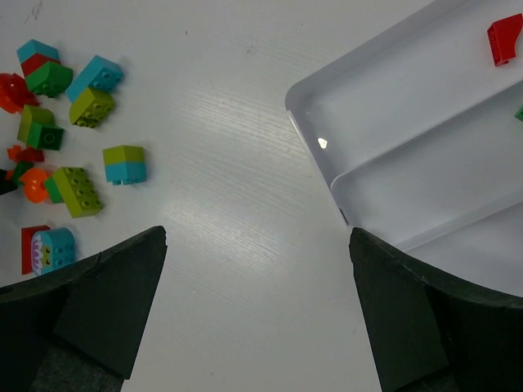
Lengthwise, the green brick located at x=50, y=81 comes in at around 5.2 cm.
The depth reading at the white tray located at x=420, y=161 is 28.4 cm.
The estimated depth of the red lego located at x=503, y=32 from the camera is 25.0 cm.
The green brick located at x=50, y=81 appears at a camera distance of 39.7 cm.
